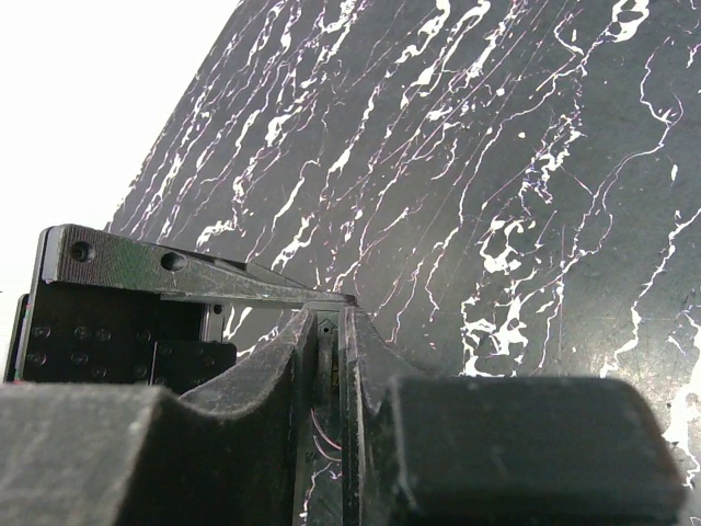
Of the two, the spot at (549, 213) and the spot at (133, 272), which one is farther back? the spot at (549, 213)
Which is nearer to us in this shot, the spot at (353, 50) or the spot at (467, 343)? the spot at (467, 343)
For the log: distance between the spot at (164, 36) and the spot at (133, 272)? 602mm
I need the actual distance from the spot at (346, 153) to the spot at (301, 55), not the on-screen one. 185mm
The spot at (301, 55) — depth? 518mm
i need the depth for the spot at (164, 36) 630mm
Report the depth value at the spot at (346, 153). 419mm
